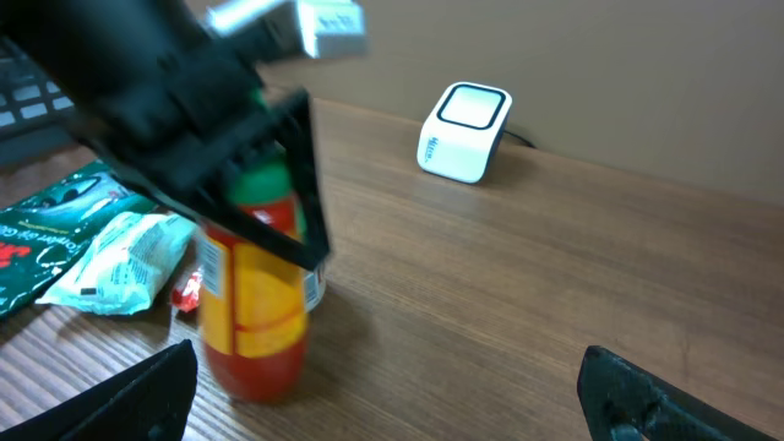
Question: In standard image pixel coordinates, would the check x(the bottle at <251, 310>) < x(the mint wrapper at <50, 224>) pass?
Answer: no

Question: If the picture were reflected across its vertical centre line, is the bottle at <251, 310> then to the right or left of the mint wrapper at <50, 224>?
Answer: left

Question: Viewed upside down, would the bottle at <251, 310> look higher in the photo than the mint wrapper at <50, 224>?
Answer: yes

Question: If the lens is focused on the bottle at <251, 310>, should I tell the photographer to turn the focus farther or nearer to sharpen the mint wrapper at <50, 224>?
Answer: farther

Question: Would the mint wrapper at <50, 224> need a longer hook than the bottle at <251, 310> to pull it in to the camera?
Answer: yes

